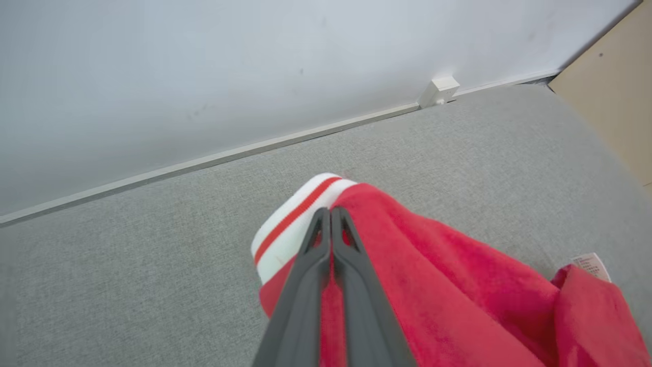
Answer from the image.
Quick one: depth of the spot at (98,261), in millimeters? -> About 178 millimeters
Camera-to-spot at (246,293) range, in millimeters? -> About 183 millimeters
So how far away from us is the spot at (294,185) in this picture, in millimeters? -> About 243 millimeters
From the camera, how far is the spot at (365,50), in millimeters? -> About 472 millimeters
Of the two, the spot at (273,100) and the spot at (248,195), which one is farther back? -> The spot at (273,100)
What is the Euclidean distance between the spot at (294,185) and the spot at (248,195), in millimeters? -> About 43 millimeters
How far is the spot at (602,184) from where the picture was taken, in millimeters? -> About 352 millimeters
